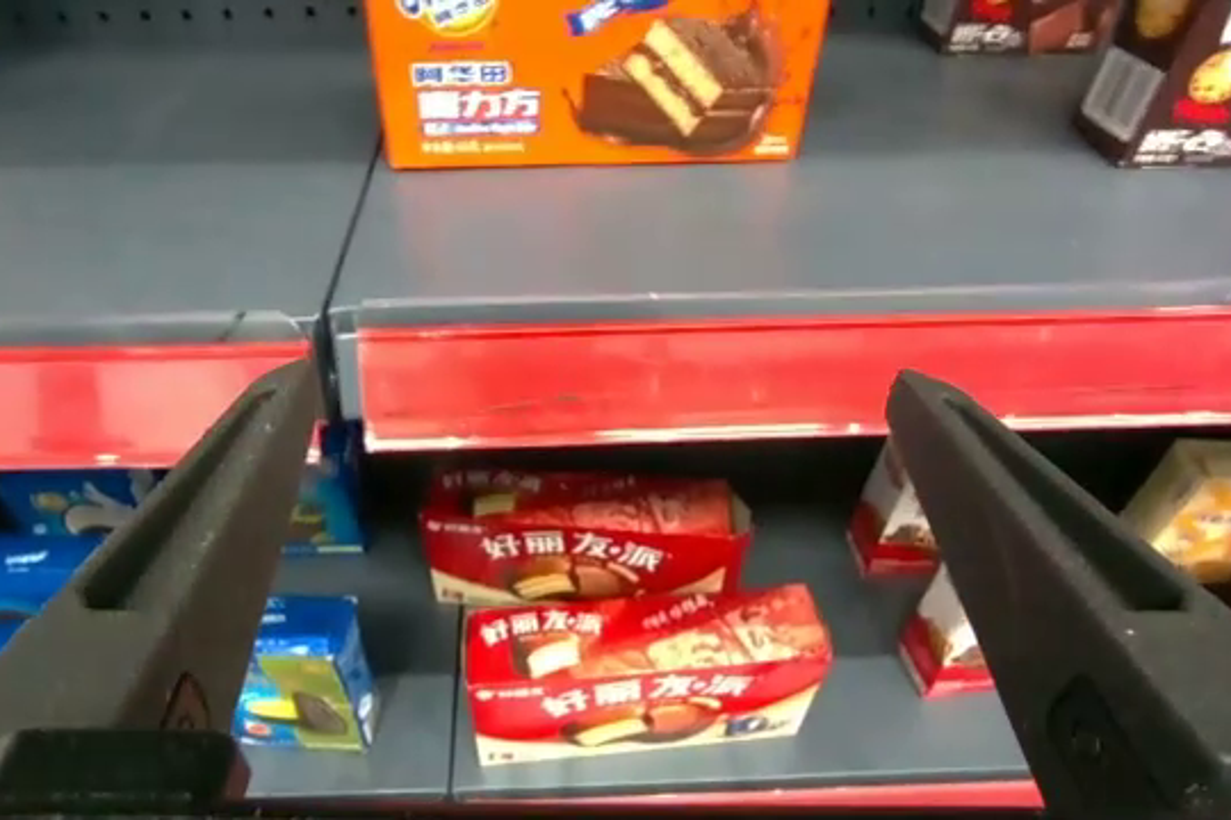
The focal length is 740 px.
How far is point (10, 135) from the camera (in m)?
0.318
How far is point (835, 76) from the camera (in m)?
0.355
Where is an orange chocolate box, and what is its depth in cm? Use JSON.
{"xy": [607, 675], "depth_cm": 42.5}
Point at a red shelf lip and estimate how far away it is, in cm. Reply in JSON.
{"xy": [616, 383], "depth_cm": 21.5}
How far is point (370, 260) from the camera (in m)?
0.234
